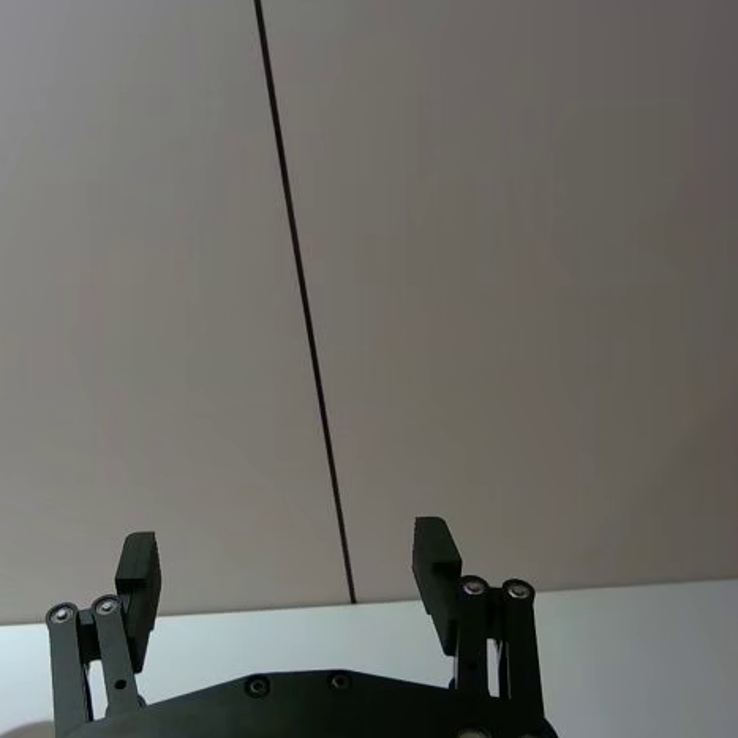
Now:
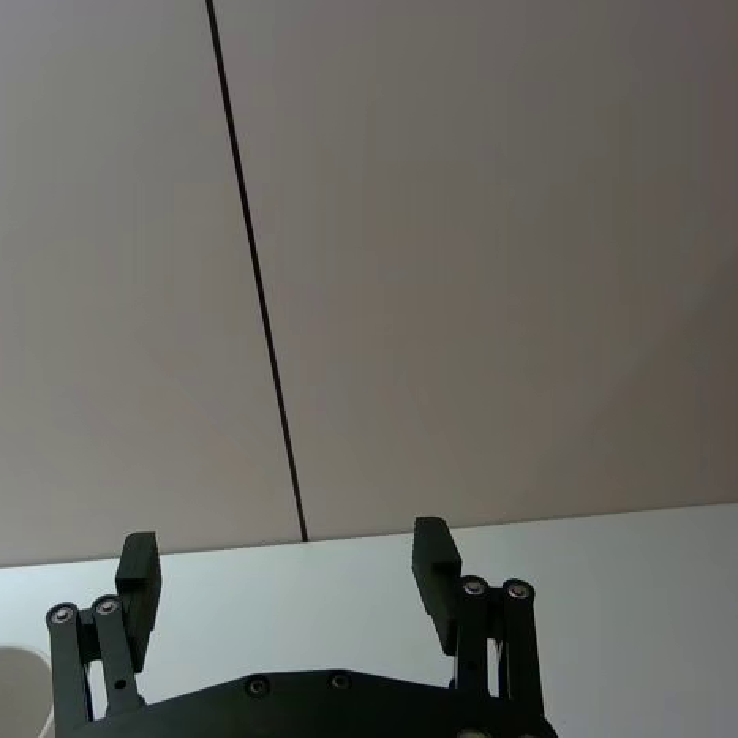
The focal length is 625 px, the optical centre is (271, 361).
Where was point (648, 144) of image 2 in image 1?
[715, 204]
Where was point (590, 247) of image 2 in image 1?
[654, 306]
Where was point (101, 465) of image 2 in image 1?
[146, 519]
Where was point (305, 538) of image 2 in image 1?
[354, 600]
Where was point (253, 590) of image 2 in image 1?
[300, 654]
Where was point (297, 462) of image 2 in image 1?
[346, 520]
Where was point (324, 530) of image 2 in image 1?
[373, 592]
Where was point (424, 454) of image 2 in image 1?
[478, 515]
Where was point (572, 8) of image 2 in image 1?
[635, 71]
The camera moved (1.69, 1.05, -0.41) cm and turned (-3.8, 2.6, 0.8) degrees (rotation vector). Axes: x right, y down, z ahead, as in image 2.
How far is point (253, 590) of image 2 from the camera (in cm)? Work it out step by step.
Same point in image 1: (300, 654)
Lens distortion: small
With the camera's turn undone = (300, 654) rotated by (3.8, -2.6, -0.8) degrees = (275, 604)
Parallax in x = 275 - 253 = 22 px
Pixels from centre = 275 - 271 = 4 px
Depth = (focal length × move right - pixels from centre × move ahead) / parallax = (625 × 1.69 - 4 × (-0.41)) / 22 = (1056.25 - (-1.64)) / 22 = 1057.89 / 22 = 48.1 cm
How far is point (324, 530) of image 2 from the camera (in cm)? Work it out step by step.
Same point in image 1: (373, 592)
Lens distortion: small
With the camera's turn undone = (373, 592) rotated by (3.8, -2.6, -0.8) degrees = (345, 543)
Parallax in x = 345 - 324 = 21 px
Pixels from centre = 345 - 271 = 74 px
Depth = (focal length × move right - pixels from centre × move ahead) / parallax = (625 × 1.69 - 74 × (-0.41)) / 21 = (1056.25 - (-30.34)) / 21 = 1086.59 / 21 = 51.7 cm
